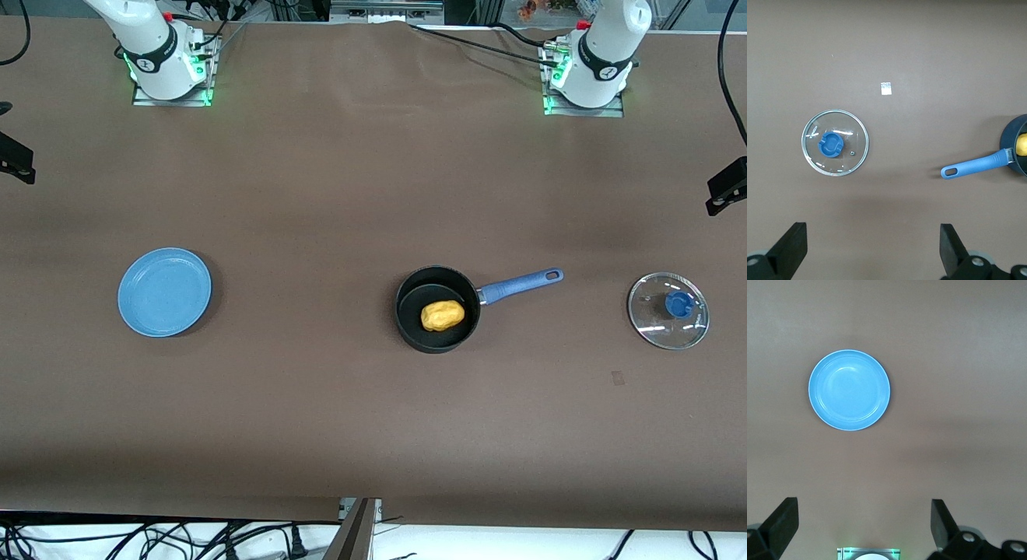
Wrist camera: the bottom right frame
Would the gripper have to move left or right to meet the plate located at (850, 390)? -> Left
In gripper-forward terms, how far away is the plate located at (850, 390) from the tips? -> 41.9 cm
